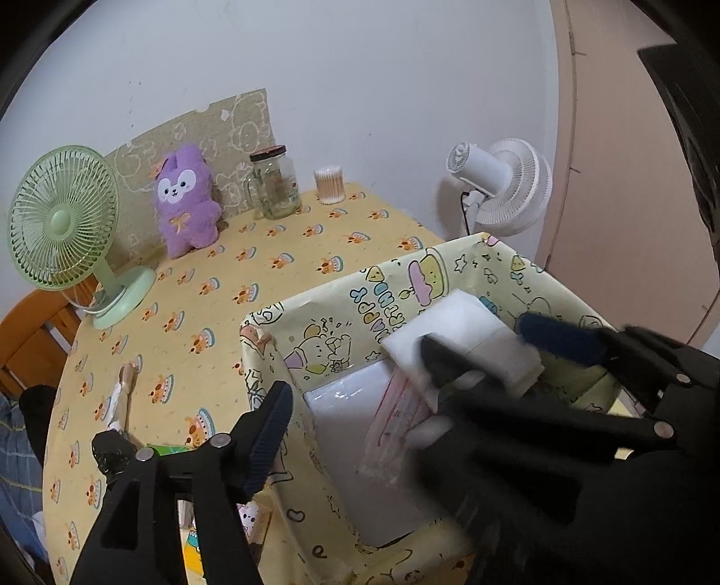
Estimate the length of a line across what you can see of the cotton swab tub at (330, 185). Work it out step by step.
Real span ≈ 5.5 cm
Endpoints: (316, 188), (344, 184)
Span in the image = √((344 - 316)² + (188 - 184)²) = 28 px
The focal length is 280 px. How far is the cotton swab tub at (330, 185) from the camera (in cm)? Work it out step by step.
Depth = focal length · real span / span in the image = 280 · 5.5 / 28 = 55.0 cm
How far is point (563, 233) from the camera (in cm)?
92.7
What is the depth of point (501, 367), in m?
0.14
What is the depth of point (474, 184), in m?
0.60
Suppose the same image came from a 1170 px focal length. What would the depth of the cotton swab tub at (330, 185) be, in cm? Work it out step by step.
Depth = focal length · real span / span in the image = 1170 · 5.5 / 28 = 229.8 cm
